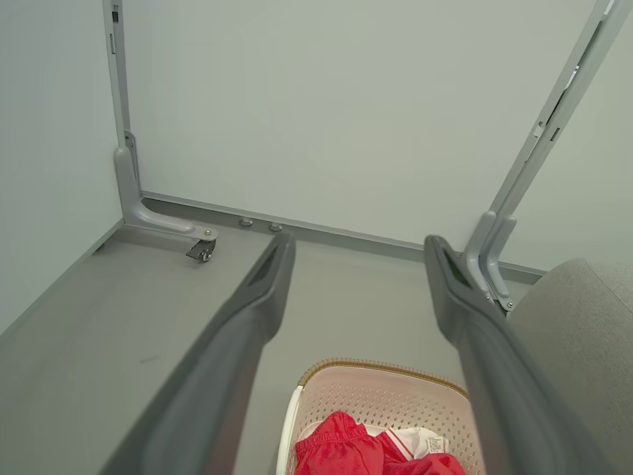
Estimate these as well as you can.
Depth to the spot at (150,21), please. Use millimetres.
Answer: Looks like 669 millimetres.
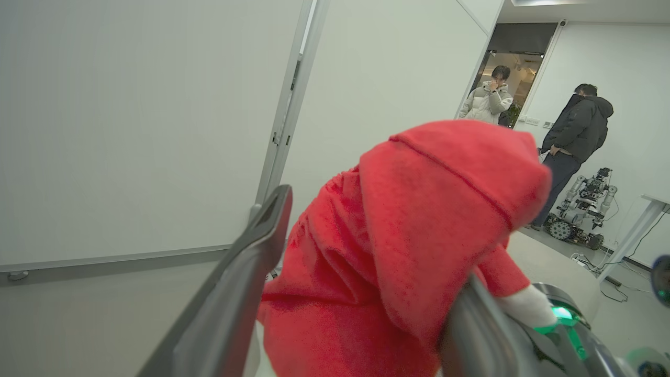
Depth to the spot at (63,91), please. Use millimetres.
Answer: Looks like 510 millimetres.
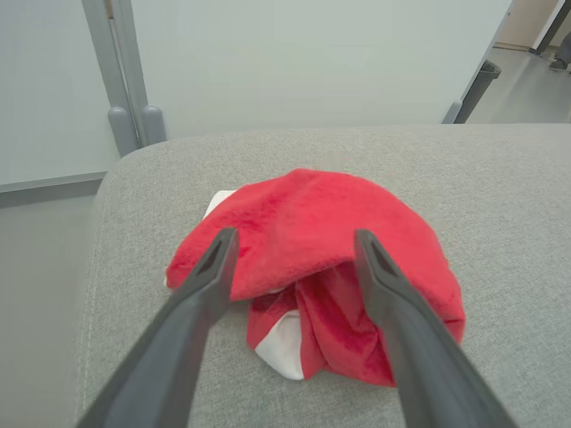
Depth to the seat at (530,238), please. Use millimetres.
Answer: Looks like 289 millimetres.
